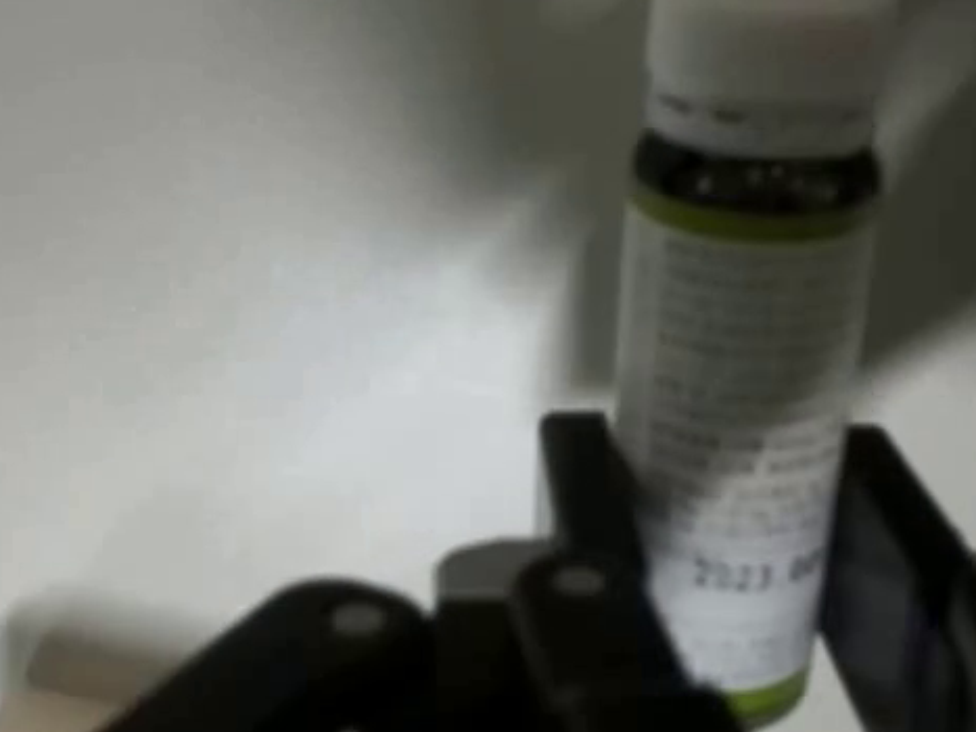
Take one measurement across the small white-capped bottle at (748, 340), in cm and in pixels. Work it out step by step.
Physical size ~ 2.4 cm
Endpoints: (617, 325), (860, 354)
Size in the image = sqrt((860 - 617)**2 + (354 - 325)**2) = 245 px
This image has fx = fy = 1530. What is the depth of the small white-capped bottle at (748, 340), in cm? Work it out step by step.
Distance from the camera = focal length * physical size / size in the image = 1530 * 2.4 / 245 = 15.0 cm
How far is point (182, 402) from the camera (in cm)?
19.8
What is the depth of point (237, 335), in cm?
19.3
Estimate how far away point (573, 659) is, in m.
0.12
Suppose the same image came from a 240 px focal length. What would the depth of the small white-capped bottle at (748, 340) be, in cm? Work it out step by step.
Distance from the camera = focal length * physical size / size in the image = 240 * 2.4 / 245 = 2.4 cm
